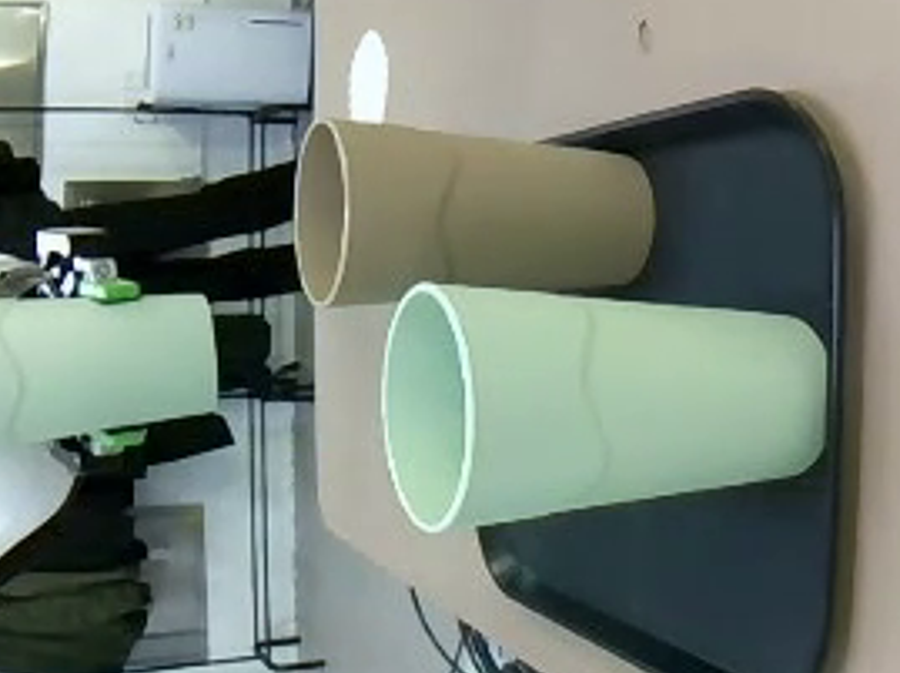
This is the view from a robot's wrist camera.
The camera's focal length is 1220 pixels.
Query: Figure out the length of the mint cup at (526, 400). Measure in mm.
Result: 169 mm.
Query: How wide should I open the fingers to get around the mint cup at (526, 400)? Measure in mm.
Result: 72 mm.
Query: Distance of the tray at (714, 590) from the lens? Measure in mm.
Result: 541 mm.
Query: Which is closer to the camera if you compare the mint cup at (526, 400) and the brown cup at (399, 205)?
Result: The mint cup.
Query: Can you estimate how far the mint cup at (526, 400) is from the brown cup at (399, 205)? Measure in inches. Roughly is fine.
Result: 6 in.
